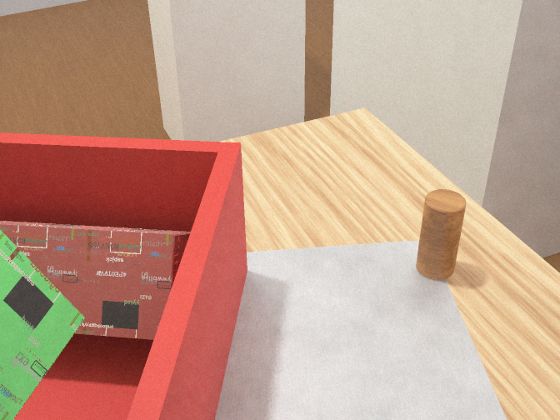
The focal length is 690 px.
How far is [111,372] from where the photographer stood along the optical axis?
47.1cm

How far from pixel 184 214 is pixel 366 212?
185 millimetres

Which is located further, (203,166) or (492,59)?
(492,59)

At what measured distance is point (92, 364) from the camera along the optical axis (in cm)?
47.7

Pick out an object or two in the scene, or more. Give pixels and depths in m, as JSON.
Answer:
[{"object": "cylinder", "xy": [440, 233], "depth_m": 0.522}]

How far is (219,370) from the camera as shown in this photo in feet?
1.481

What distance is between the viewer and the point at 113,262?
0.445 m

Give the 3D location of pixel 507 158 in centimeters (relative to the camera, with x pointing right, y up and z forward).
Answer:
(49.7, 11.2, 151.7)

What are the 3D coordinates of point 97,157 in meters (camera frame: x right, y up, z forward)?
(-0.132, 0.038, 0.495)

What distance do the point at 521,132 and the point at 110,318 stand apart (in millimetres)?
1241

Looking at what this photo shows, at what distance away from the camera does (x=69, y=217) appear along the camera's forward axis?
0.531m

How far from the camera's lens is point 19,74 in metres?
2.739

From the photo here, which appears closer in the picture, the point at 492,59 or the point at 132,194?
the point at 132,194

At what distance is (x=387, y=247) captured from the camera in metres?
0.583

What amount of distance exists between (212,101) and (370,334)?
1.656 metres

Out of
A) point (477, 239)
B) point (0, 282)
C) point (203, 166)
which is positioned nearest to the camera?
point (0, 282)

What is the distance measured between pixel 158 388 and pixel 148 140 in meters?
0.228

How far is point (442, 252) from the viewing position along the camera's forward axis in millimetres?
533
